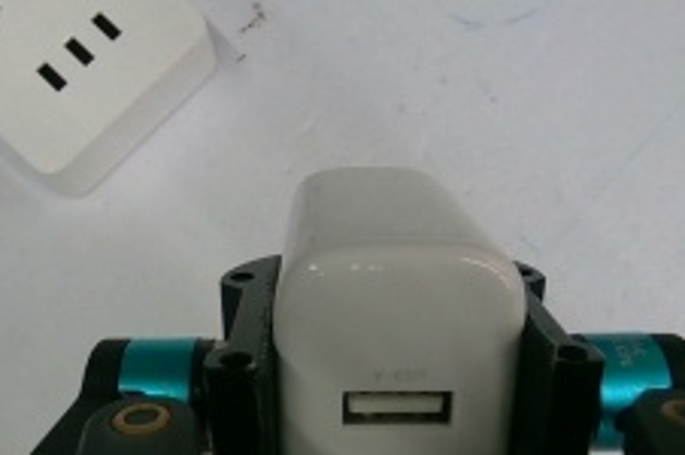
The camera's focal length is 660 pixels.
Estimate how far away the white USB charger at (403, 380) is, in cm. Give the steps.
Physical size: about 3.1 cm
Endpoints: (283, 380), (513, 380)
Apparent size = 513 - 283 = 230 px
Distance = focal length * physical size / apparent size = 660 * 3.1 / 230 = 8.9 cm
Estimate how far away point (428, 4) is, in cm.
27.9
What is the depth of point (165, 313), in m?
0.261
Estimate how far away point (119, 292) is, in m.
0.262
